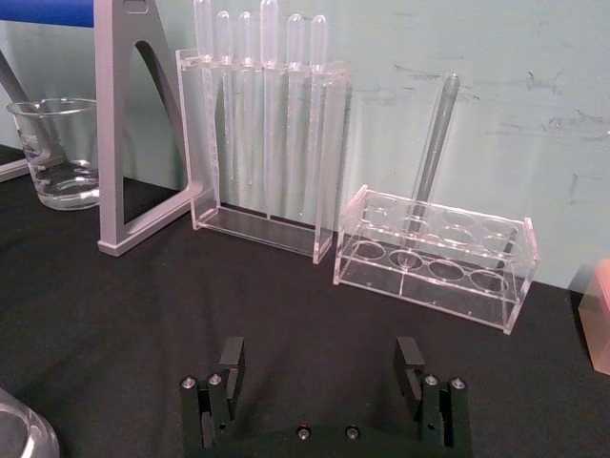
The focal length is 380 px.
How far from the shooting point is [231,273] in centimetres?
36.0

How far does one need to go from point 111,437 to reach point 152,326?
0.090 metres

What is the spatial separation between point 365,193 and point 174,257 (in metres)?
0.205

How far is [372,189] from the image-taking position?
0.401 metres

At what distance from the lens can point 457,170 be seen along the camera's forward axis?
35.6cm

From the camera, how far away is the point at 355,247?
1.290 feet

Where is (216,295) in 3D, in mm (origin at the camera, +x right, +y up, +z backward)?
(-76, -58, -331)

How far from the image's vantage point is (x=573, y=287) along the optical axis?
36.0cm

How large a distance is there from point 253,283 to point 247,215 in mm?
129

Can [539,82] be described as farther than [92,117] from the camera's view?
No

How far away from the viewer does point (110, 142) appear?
1.130 feet

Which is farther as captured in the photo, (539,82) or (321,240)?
(321,240)

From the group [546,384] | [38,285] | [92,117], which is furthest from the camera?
[92,117]

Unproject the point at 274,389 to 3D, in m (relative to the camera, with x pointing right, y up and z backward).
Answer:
(-0.019, -0.107, -0.250)

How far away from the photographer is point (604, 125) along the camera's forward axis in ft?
0.968

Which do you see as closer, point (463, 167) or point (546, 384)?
point (546, 384)

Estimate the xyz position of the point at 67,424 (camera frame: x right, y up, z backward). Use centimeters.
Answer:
(-14.1, -11.6, -22.2)

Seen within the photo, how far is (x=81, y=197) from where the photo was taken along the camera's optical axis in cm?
45.5

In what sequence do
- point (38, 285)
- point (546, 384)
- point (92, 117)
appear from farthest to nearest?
1. point (92, 117)
2. point (38, 285)
3. point (546, 384)

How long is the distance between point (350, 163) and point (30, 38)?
1.599ft

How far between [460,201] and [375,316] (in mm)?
148

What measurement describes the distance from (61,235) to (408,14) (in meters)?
0.409

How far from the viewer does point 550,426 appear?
0.777 feet
